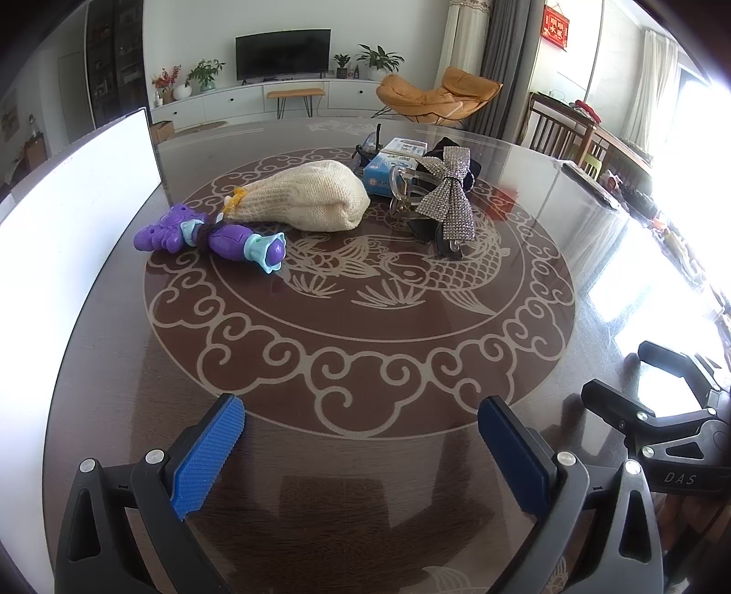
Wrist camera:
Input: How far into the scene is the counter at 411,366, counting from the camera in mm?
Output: About 137 mm from the camera.
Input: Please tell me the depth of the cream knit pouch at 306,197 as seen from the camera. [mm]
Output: Roughly 164 mm from the viewpoint.
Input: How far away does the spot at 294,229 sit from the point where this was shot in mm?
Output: Close to 197 mm.
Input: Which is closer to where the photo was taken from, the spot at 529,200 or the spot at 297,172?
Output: The closer one is the spot at 297,172.
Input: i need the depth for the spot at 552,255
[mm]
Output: Approximately 215 mm.
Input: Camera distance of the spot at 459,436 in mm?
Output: The depth is 116 mm.
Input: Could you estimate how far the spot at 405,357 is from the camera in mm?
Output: Depth: 139 mm.
